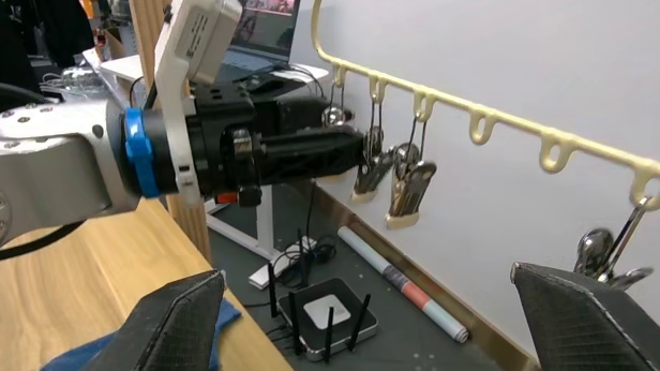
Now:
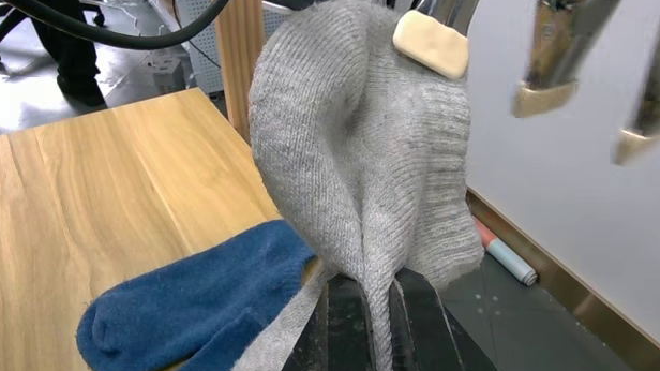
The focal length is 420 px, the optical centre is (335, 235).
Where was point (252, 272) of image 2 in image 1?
hidden
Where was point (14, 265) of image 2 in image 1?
out of view
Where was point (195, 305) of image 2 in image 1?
hidden
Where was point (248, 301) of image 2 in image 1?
hidden
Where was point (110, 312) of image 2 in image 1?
out of view
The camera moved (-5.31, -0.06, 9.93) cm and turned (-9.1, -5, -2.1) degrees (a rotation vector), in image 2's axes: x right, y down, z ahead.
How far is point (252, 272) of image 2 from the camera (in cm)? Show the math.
In image 1: hidden, so can't triangulate
Estimated depth ≈ 31.5 cm
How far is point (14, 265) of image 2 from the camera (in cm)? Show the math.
In image 1: out of view, so can't triangulate
Estimated depth ≈ 31.8 cm
